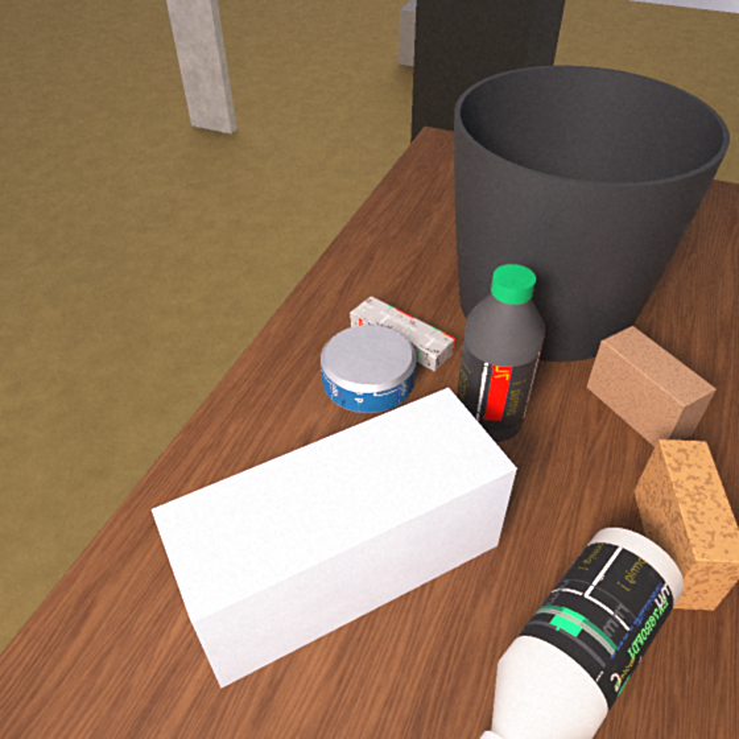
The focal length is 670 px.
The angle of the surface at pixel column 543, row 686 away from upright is 60°.
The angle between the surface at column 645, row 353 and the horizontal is 0°.
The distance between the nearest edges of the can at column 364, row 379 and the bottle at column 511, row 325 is 41 millimetres.
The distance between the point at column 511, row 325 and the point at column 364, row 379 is 142 millimetres.
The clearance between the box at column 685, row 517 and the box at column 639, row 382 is 39 millimetres.
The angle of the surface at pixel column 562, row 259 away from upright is 6°.
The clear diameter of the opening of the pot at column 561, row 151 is 210 millimetres.
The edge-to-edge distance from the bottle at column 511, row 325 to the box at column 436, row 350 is 39 millimetres.
